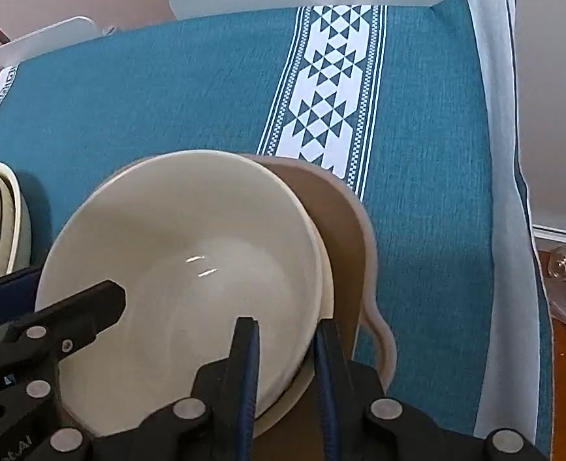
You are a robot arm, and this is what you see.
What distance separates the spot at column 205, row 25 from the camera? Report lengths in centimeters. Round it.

31 centimetres.

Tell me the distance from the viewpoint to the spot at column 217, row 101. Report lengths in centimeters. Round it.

27 centimetres.

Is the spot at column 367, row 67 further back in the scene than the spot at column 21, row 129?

No.

